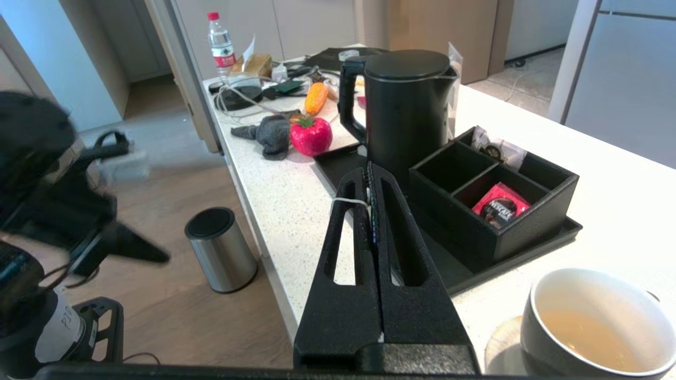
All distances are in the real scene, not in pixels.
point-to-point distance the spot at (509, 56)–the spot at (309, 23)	1.49 m
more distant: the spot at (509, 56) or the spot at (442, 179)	the spot at (509, 56)
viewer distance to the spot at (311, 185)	0.62 m
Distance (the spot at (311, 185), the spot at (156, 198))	1.84 m
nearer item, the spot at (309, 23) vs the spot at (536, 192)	the spot at (536, 192)
